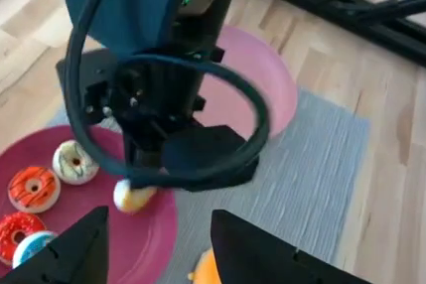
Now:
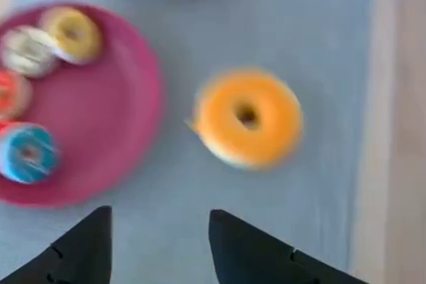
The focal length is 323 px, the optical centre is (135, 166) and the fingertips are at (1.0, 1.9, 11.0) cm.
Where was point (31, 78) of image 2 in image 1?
[63, 182]
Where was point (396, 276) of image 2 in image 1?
out of view
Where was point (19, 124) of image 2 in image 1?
[40, 225]
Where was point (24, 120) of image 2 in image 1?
[44, 221]
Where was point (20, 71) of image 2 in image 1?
[59, 173]
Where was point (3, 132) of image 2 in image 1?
[27, 229]
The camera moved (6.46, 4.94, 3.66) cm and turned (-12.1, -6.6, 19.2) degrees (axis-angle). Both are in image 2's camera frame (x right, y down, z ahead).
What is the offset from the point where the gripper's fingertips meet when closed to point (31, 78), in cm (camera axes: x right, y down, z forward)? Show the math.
Same point in image 1: (63, 182)
Lens distortion: small
Corrected for the turn = (63, 182) rotated by (12.1, 6.6, -19.2) degrees = (98, 131)
Shift in x = 98 − 31 = 67 px
Pixels from centre = 98 − 135 = -37 px
Depth = (focal length × move right − pixels from centre × move ahead) / shift = (323 × 6.46 − (-37) × 3.66) / 67 = (2086.58 − (-135.42)) / 67 = 2222 / 67 = 33.2 cm
Right of the camera ≈ -10.8 cm
Down from the camera ≈ -9.1 cm
From the fingertips = (right, down, depth) − fingertips = (-10.8, -9.1, 33.2) − (1.0, 1.9, 11.0) = (-11.8, -11.0, 22.2) cm
Would the fingertips close on that exact spot? no
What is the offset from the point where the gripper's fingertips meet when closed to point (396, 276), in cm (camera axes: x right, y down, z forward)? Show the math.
Same point in image 1: out of view, so can't triangulate
Estimated depth ≈ 26.0 cm
Right of the camera ≈ 21.3 cm
Down from the camera ≈ 9.0 cm
From the fingertips = (right, down, depth) − fingertips = (21.3, 9.0, 26.0) − (1.0, 1.9, 11.0) = (20.3, 7.1, 15.0) cm
Would the fingertips close on that exact spot? no
